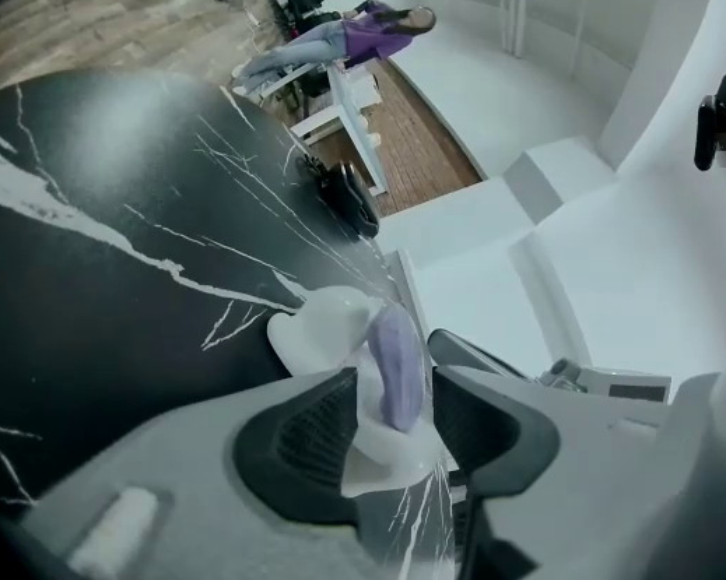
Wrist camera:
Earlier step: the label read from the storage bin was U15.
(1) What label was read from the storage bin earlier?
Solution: U15
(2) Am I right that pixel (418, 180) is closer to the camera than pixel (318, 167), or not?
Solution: No.
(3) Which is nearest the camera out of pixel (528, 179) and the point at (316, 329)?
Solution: point at (316, 329)
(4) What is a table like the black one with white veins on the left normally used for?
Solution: It is used for putting things on, such as food or dishes.
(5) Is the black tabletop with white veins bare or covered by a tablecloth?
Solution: bare
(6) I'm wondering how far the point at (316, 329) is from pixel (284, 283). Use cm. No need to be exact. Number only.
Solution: 5
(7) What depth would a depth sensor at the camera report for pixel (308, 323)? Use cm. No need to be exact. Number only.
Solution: 14
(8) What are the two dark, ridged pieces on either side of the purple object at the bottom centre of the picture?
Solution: gripper fingers
